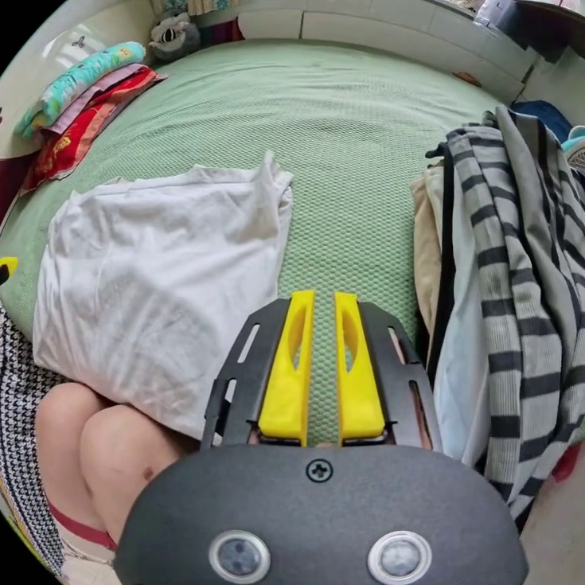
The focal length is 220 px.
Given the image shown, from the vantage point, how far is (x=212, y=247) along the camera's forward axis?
11.40 inches

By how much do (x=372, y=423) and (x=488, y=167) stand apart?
0.21 meters

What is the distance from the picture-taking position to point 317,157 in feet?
1.09

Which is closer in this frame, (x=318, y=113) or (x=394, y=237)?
(x=394, y=237)

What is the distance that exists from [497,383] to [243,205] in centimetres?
33.8

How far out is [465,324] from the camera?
13.0 cm

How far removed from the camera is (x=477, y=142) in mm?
133

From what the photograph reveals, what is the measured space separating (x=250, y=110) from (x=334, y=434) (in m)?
0.61

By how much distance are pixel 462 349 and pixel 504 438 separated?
0.07m

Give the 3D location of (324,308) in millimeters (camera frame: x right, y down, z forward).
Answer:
(35, 18, 247)

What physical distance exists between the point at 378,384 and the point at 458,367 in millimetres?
108

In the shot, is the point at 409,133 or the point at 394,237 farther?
the point at 409,133

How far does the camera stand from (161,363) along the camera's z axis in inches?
9.53

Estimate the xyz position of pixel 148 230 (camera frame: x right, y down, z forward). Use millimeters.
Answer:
(-230, -97, 310)

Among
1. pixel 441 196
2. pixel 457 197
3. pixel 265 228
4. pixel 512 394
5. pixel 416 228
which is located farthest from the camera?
pixel 265 228

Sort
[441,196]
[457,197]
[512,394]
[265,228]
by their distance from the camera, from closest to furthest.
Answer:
[512,394] < [457,197] < [441,196] < [265,228]

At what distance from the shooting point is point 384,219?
0.910 ft

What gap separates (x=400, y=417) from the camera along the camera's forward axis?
5.5 centimetres

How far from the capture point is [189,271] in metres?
0.28

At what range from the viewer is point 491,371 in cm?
8.9

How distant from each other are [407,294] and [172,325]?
11.40 inches

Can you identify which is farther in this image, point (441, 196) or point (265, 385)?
point (441, 196)

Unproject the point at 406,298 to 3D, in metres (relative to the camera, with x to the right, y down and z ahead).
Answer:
(0.134, 0.006, 0.241)
